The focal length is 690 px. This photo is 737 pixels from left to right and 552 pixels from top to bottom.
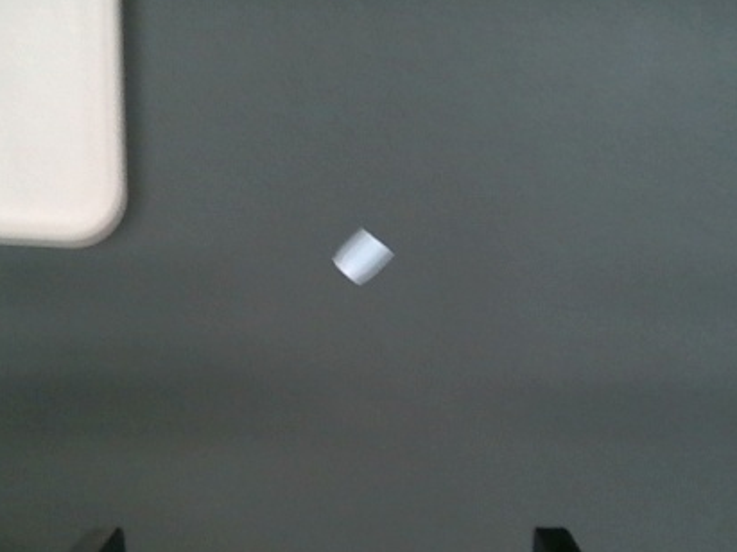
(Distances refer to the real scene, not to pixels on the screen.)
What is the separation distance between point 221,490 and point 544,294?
252mm

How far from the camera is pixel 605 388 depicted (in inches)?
18.20

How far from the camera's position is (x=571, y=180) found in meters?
0.427

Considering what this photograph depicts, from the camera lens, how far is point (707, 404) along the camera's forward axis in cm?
47.0

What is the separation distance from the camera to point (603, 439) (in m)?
0.472

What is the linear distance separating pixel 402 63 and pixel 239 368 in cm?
21.3

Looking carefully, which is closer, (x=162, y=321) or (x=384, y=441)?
(x=162, y=321)

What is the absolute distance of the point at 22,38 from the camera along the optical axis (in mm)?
390

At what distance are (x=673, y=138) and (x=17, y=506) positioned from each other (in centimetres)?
48.9

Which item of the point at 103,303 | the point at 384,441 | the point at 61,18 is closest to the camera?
the point at 61,18

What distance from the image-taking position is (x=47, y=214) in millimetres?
412

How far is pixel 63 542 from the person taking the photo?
1.528 ft

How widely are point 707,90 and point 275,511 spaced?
15.27 inches

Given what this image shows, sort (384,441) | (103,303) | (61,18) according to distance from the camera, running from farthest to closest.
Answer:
(384,441) → (103,303) → (61,18)

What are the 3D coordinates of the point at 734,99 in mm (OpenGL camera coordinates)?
(222, 107, -423)

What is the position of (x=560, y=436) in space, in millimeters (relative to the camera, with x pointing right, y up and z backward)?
(131, -110, -469)

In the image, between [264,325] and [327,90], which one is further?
[264,325]

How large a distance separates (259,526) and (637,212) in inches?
12.86

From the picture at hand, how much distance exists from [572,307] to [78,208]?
1.028 feet

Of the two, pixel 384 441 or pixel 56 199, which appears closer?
pixel 56 199

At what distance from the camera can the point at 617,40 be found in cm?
41.1

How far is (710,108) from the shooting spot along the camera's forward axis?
423 millimetres

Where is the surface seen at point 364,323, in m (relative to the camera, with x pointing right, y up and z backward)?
(-0.002, -0.031, -0.441)
